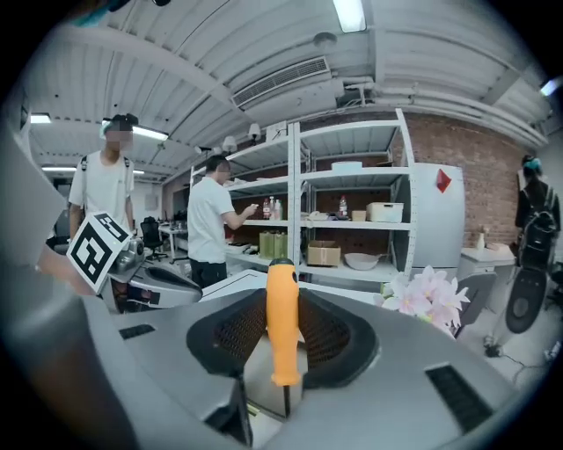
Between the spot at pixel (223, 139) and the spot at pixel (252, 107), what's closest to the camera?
That's the spot at pixel (252, 107).
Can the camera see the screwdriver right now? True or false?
true
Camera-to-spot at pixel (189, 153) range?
I'd estimate 2905 millimeters.
